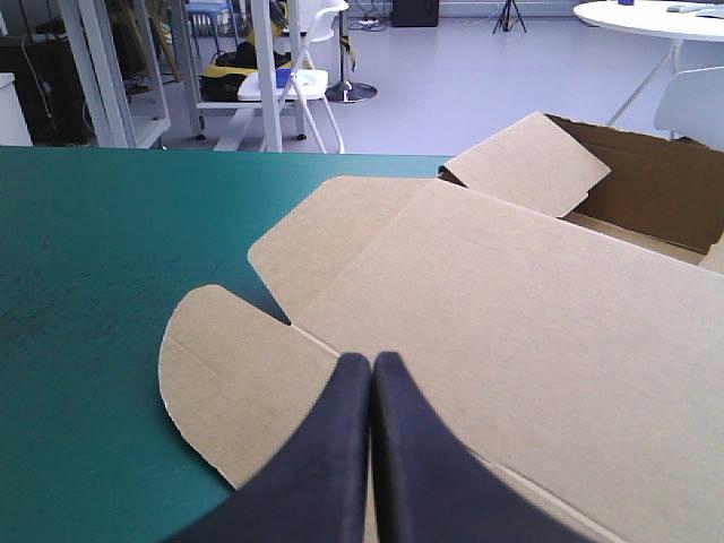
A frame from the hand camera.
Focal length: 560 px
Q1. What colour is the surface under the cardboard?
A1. Dark green.

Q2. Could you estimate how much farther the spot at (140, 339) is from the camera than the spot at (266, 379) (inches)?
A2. Around 2.5 inches

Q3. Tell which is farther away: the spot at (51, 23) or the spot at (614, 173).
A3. The spot at (51, 23)

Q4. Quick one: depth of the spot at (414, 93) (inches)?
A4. Around 142.3 inches

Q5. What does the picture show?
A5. An open brown cardboard box lies on a green surface in front of dark gripper fingers, with white chairs and a round white table in the background.

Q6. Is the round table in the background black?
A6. No, it's white.

